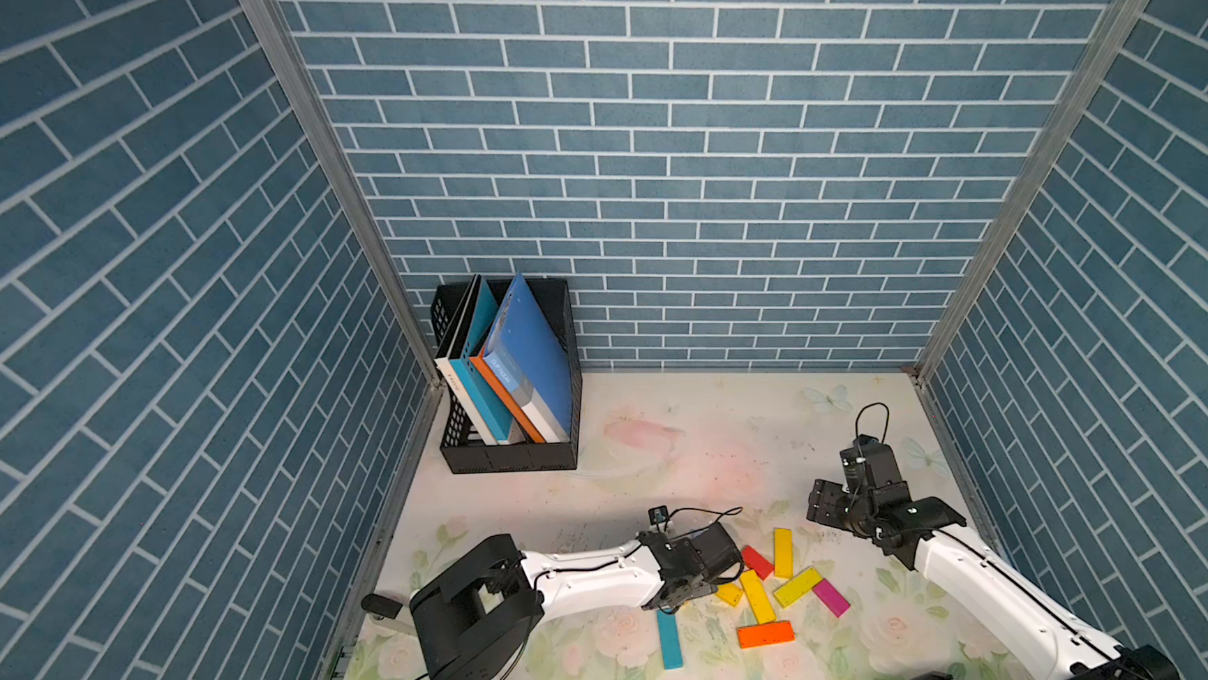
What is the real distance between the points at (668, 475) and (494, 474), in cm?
35.2
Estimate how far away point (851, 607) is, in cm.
87.7
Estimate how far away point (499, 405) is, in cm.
92.4
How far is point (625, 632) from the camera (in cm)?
85.6
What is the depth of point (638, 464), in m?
1.07
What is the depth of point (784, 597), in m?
0.88
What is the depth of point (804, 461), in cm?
107.9
